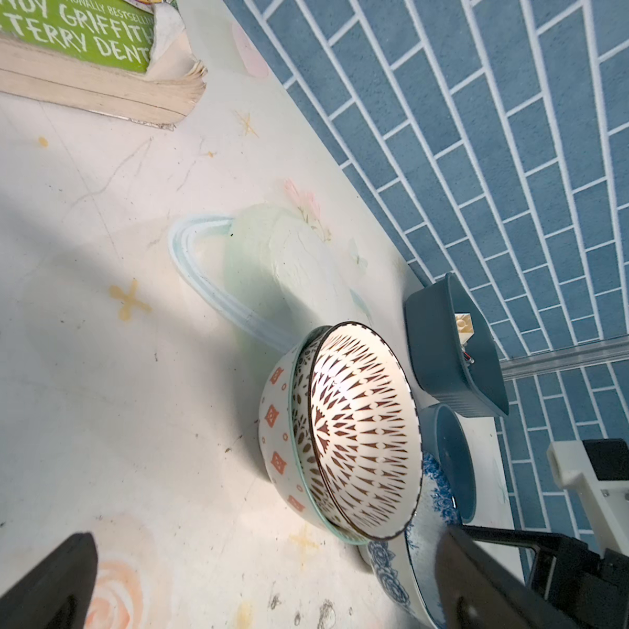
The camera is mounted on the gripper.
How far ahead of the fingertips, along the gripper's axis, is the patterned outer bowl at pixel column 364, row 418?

Approx. 13.6 centimeters

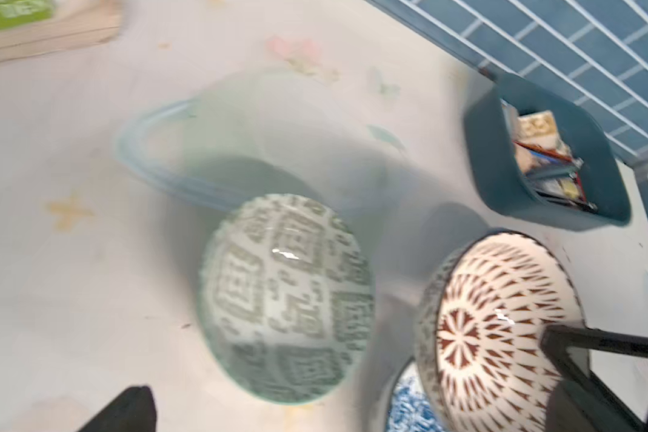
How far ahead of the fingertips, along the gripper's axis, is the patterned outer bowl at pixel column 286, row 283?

Approx. 14.5 centimeters

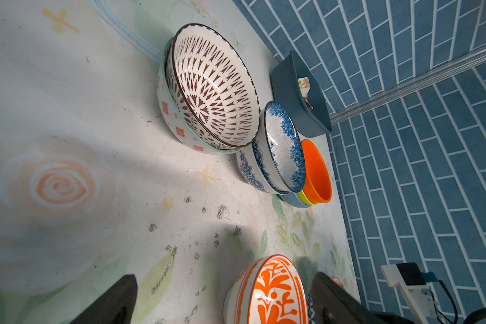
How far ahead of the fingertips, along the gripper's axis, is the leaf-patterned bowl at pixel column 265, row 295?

Approx. 7.8 centimeters

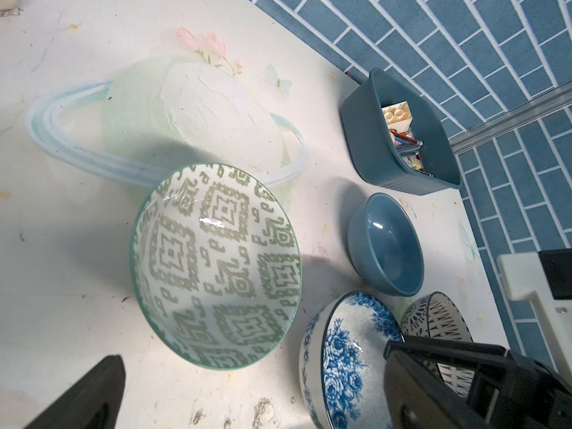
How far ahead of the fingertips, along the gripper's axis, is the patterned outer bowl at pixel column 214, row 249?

Approx. 10.0 centimeters

